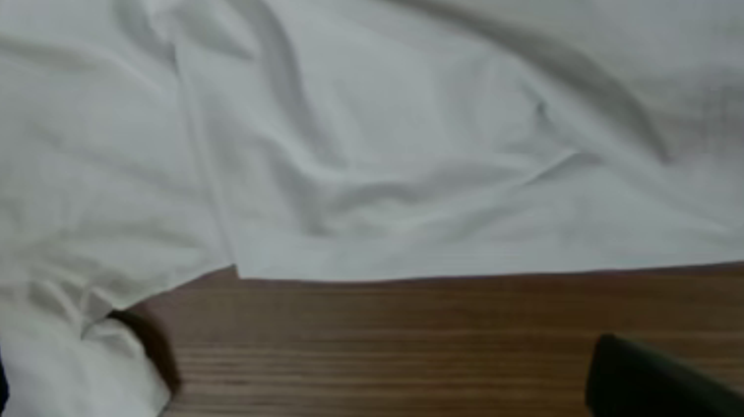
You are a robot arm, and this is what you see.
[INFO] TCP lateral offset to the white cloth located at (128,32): left: 89 mm
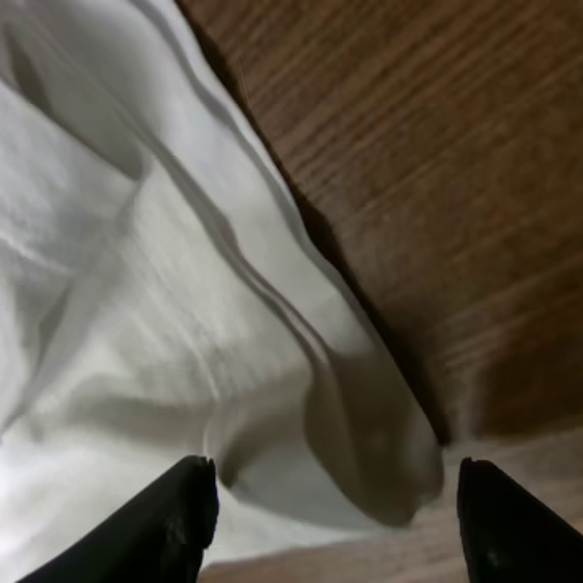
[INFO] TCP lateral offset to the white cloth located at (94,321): left: 59 mm
